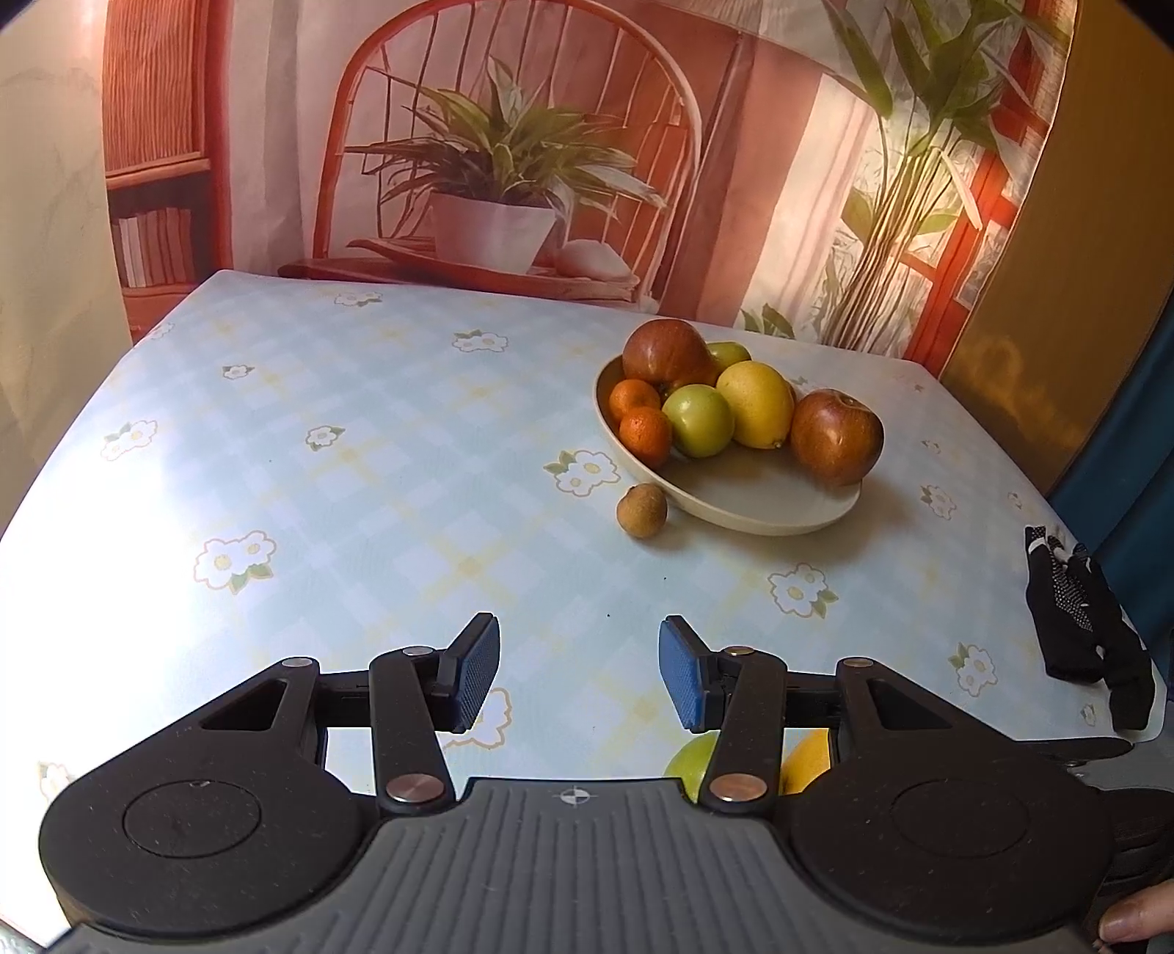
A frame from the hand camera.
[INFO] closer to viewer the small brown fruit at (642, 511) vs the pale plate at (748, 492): The small brown fruit.
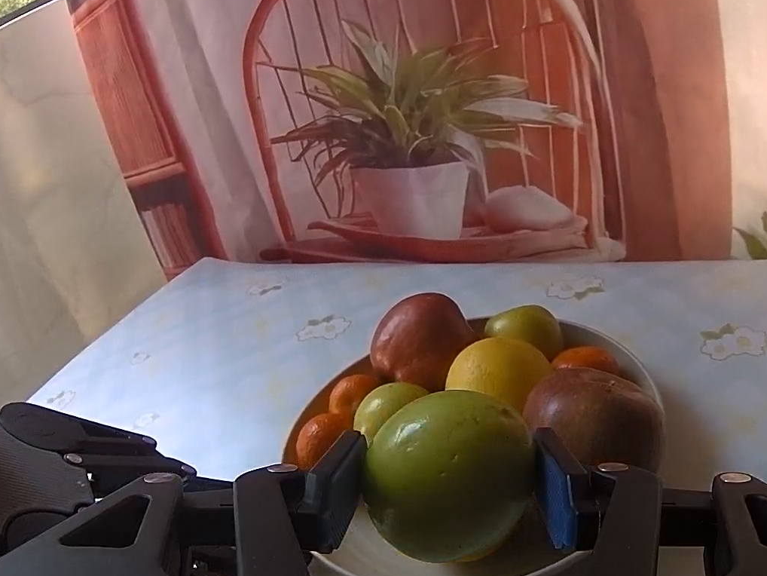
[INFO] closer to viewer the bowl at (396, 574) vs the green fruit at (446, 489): The green fruit.
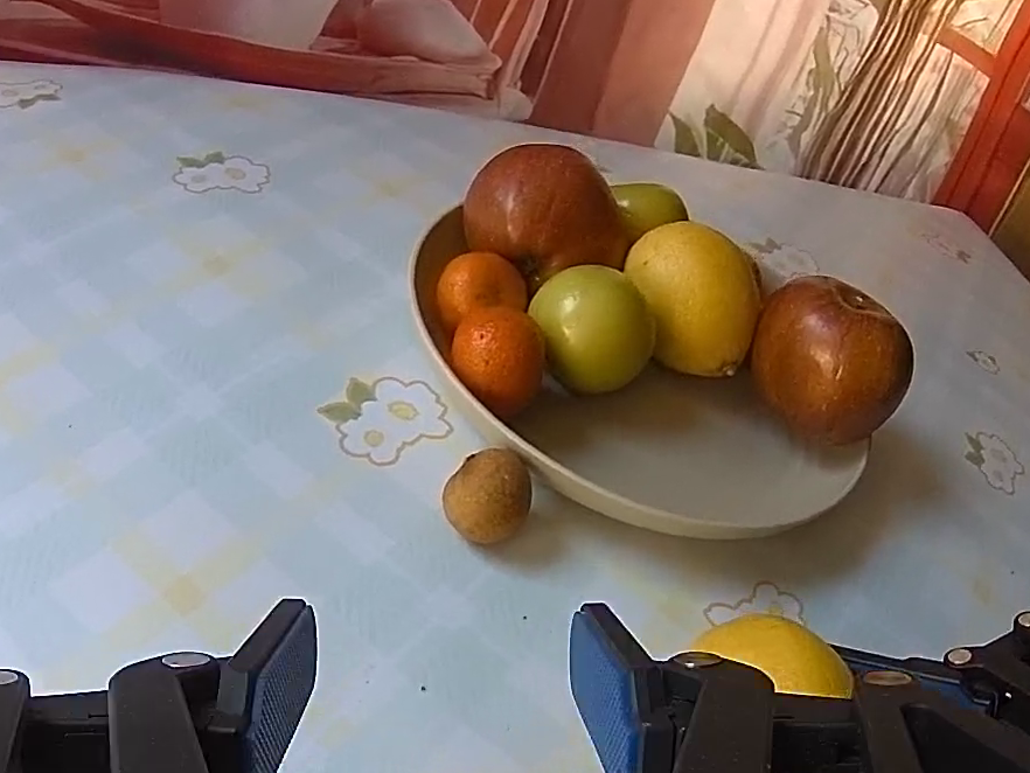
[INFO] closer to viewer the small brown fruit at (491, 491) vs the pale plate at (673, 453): The small brown fruit.
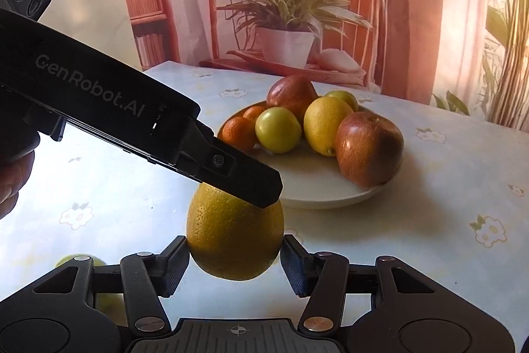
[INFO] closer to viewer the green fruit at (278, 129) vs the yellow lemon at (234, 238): The yellow lemon.
